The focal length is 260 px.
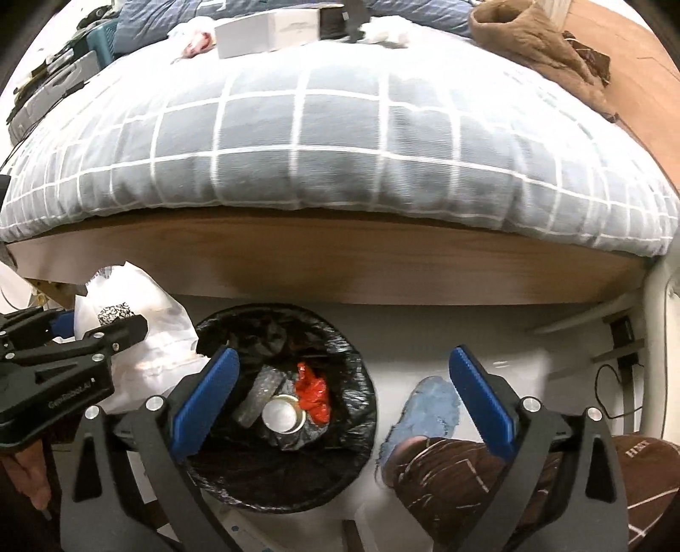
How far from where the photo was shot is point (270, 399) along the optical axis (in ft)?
1.409

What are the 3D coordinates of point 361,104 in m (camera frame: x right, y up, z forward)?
(0.009, 0.100, 0.128)

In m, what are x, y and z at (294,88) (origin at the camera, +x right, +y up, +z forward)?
(-0.030, 0.111, 0.124)

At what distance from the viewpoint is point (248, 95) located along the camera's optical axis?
0.122 meters

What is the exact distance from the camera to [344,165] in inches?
5.45

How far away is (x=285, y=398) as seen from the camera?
1.418ft

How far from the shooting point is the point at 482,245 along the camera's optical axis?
22.1 centimetres

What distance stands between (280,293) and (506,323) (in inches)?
23.16

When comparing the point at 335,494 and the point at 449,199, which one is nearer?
the point at 449,199

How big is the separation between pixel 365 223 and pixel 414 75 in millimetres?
121

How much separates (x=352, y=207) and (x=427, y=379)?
47.2 centimetres

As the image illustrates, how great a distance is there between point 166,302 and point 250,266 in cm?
11.0

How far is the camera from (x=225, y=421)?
37.5 cm

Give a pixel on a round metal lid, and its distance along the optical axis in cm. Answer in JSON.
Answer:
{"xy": [282, 414], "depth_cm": 42.0}

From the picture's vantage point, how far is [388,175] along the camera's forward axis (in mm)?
144

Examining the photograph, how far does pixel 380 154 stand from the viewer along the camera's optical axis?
0.451 ft

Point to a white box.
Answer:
(267,31)

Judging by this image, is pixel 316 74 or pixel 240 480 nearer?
pixel 316 74

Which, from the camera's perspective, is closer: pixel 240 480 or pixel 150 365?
pixel 150 365

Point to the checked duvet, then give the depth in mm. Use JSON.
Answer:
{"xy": [340, 140], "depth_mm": 132}
